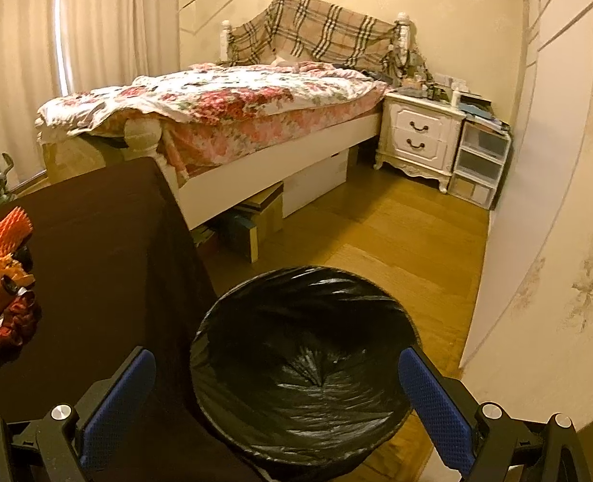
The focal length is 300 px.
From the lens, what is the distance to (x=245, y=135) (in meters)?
0.90

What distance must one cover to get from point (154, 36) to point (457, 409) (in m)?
3.48

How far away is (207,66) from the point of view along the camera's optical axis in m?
2.13

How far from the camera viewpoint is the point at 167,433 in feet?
0.44

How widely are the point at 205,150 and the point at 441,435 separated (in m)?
0.83

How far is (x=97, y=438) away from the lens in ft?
0.17

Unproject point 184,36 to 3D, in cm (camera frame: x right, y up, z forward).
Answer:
(-121.1, 236.9, 259.9)

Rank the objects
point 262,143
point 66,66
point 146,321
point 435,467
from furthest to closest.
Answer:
point 66,66, point 262,143, point 435,467, point 146,321

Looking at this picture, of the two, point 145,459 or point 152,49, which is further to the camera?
point 152,49

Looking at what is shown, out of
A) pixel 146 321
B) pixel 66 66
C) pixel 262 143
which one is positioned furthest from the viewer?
pixel 66 66

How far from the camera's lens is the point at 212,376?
302mm

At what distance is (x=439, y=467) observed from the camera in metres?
0.44

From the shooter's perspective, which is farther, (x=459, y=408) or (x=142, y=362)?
(x=142, y=362)

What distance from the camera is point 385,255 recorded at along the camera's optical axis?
119.3 centimetres

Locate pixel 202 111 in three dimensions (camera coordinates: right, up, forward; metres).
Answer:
(-0.243, 0.348, 0.703)

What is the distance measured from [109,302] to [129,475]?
0.425 feet

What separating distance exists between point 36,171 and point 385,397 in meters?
3.08

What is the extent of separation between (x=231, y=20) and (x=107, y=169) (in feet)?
9.76

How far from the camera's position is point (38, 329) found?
15.6 centimetres

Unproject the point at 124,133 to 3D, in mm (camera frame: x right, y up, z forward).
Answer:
(-394, 262, 576)

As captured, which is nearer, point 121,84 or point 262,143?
point 262,143

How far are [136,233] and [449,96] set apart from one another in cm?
214.0

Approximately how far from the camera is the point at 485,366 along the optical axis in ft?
1.64
